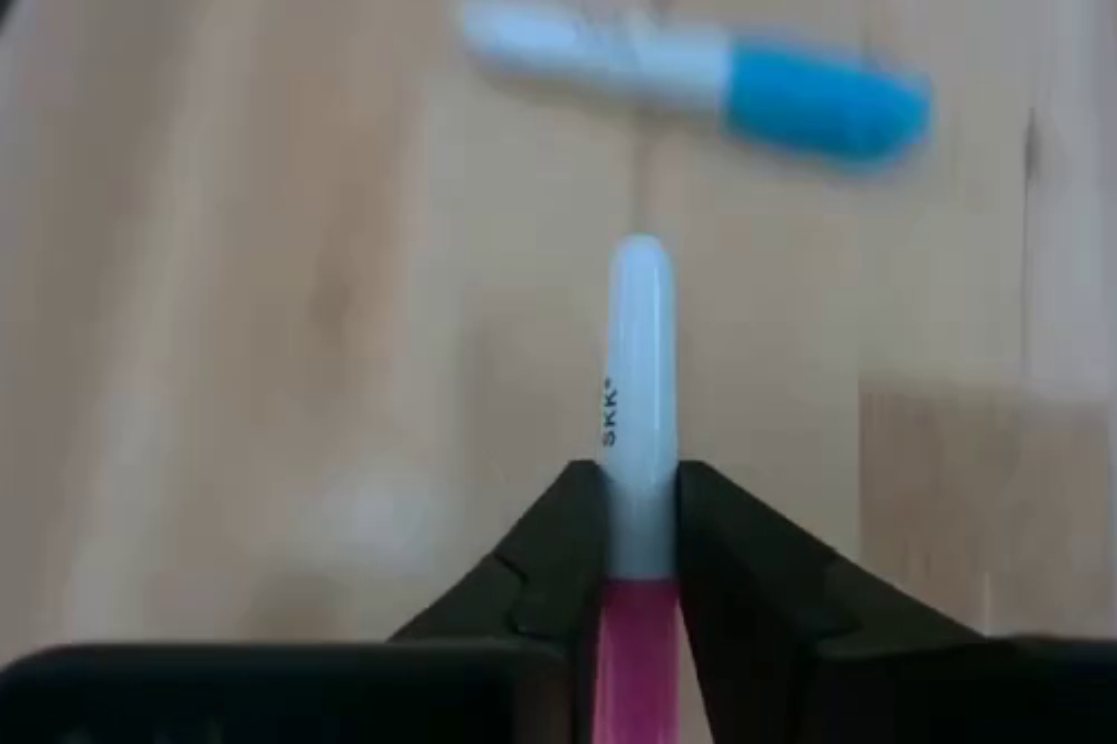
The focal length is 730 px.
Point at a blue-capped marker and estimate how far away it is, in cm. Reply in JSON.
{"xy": [803, 99], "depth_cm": 13.0}
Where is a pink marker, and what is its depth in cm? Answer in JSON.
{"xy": [633, 725], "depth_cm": 10.0}
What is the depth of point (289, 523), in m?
0.123
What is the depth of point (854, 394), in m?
0.128
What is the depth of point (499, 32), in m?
0.135
